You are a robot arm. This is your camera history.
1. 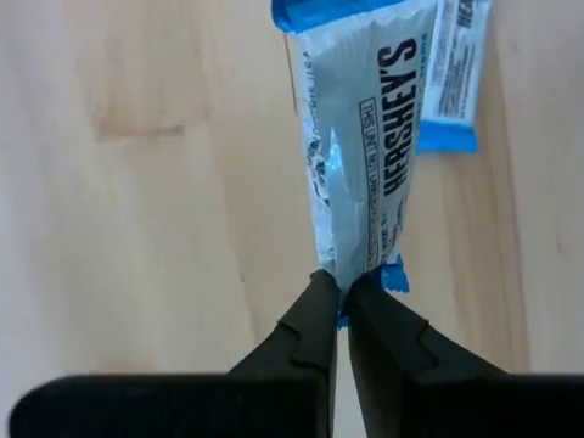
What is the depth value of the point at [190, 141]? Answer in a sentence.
The depth of the point at [190, 141] is 6.0 inches.
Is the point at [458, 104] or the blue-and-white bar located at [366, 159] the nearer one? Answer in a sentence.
Weighing the point at [458, 104] against the blue-and-white bar located at [366, 159] for camera distance, the nearer is the blue-and-white bar located at [366, 159].
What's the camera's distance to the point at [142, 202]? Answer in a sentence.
The range from the camera to the point at [142, 202] is 6.1 inches.
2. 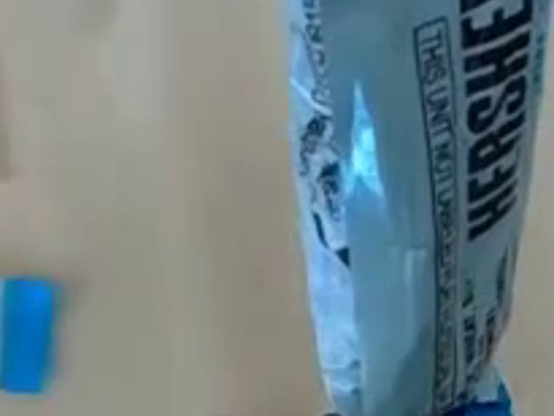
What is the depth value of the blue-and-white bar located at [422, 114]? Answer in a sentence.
The depth of the blue-and-white bar located at [422, 114] is 3.3 inches.
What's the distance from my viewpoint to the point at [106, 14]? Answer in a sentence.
Seen from the camera, the point at [106, 14] lies at a depth of 10.3 inches.
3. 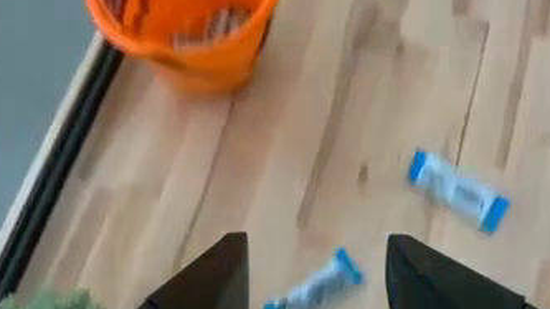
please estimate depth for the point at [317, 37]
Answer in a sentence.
From the look of it, the point at [317, 37] is 22.3 inches from the camera.
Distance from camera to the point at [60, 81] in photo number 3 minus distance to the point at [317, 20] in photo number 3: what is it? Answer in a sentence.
From the viewpoint, the point at [60, 81] in photo number 3 is farther than the point at [317, 20] in photo number 3 by approximately 37.3 inches.
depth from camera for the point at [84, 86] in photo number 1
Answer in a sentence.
The camera is separated from the point at [84, 86] in photo number 1 by 5.8 inches.
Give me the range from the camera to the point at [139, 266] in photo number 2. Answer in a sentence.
The camera is separated from the point at [139, 266] in photo number 2 by 10.3 inches.
